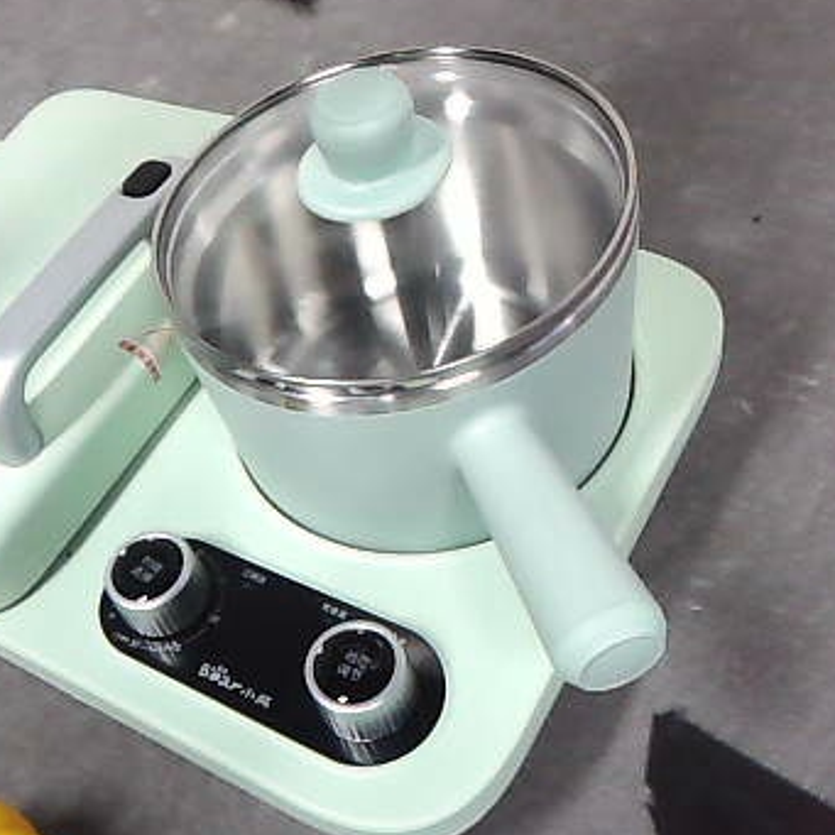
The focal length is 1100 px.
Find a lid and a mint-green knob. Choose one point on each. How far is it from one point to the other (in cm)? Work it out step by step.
Lid: pixel (407, 221), depth ≈ 34.8 cm
Mint-green knob: pixel (373, 162), depth ≈ 32.9 cm
Difference in the image plane ≈ 1.8 cm
Depth difference = 34.8 − 32.9 = 1.9 cm
Distance = √(difference in the image plane² + depth difference²) = √(1.8² + 1.9²) = 2.6 cm
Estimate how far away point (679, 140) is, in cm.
55.3
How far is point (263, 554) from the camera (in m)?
0.402
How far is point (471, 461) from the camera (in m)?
0.333
